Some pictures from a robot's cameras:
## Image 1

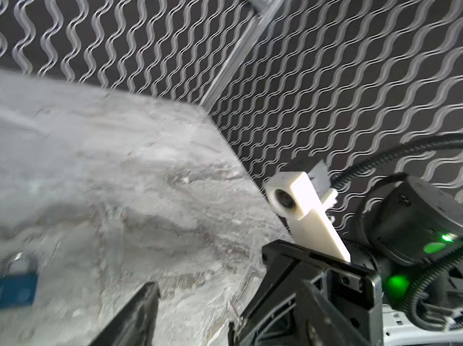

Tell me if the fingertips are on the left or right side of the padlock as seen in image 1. right
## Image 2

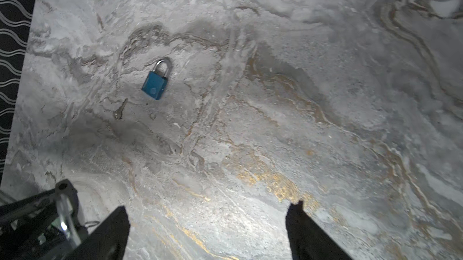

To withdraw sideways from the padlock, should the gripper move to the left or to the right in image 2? right
